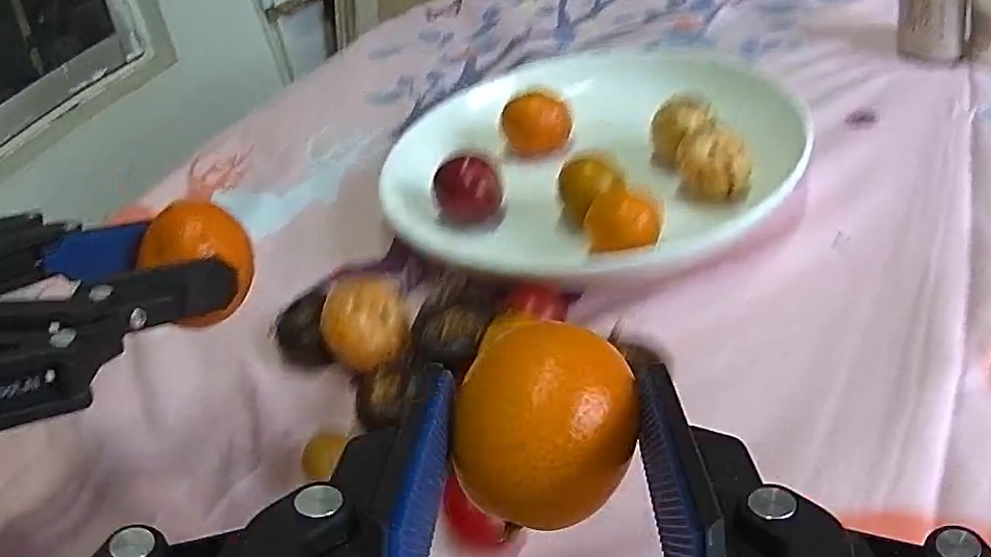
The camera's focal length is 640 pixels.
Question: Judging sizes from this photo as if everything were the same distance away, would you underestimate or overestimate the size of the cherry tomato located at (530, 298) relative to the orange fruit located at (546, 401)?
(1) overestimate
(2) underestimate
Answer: 2

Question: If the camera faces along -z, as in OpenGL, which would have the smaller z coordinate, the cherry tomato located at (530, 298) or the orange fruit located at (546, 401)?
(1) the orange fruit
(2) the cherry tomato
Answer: 2

